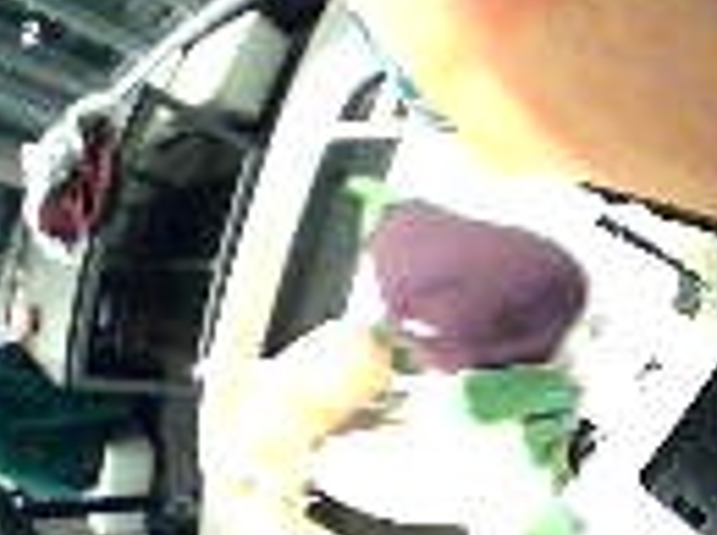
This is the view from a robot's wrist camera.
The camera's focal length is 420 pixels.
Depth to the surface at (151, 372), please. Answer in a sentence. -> Seen from the camera, the surface at (151, 372) lies at a depth of 212.2 centimetres.
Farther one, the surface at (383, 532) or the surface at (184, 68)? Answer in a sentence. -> Ranking the surface at (383, 532) and the surface at (184, 68) by depth, the farther comes out as the surface at (184, 68).
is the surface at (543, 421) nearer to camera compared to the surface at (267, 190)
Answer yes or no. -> Yes.
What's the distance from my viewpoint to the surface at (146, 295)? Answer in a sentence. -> The surface at (146, 295) appears at a camera distance of 239.6 centimetres.
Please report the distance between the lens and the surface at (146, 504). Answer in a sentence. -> Seen from the camera, the surface at (146, 504) lies at a depth of 119.0 centimetres.
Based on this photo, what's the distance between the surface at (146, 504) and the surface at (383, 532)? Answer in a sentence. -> A string stretched from the surface at (146, 504) to the surface at (383, 532) would measure 130.8 centimetres.
